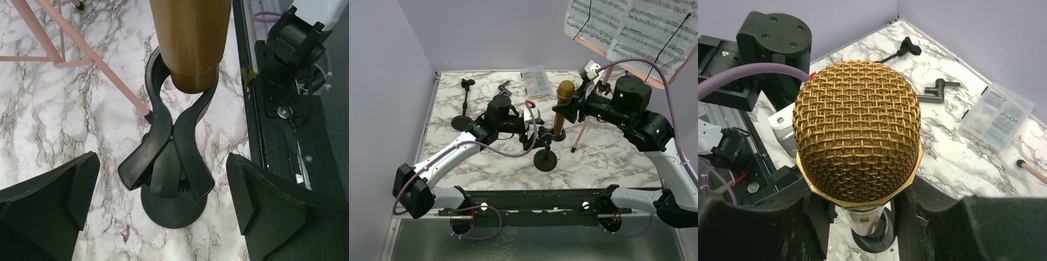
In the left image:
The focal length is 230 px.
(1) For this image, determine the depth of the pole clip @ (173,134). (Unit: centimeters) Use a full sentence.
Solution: Relative to the camera, the pole clip @ (173,134) sits at a depth of 12.6 cm.
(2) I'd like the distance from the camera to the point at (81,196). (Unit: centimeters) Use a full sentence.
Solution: The depth of the point at (81,196) is 12.4 cm.
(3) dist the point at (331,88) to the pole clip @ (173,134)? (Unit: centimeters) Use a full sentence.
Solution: As the crow flies, the point at (331,88) to the pole clip @ (173,134) is 48.0 cm.
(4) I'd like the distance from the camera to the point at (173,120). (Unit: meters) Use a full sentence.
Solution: The camera sees the point at (173,120) at a depth of 0.442 m.
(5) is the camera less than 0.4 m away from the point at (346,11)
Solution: no
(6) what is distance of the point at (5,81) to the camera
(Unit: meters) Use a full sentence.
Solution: The range from the camera to the point at (5,81) is 0.483 m.
